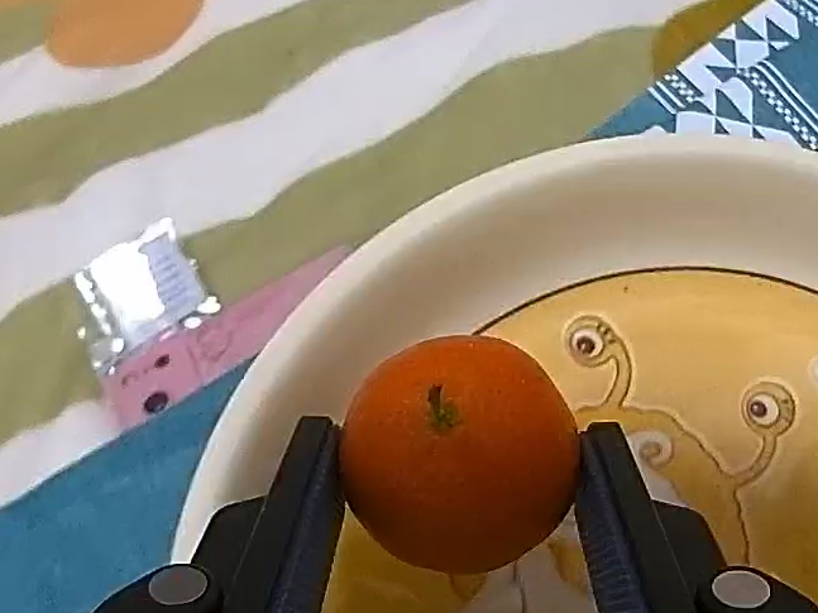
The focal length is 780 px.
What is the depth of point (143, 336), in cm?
37.4
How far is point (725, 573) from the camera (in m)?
0.08
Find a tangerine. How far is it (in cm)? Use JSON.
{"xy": [460, 450], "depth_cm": 10.3}
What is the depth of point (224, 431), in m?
0.13
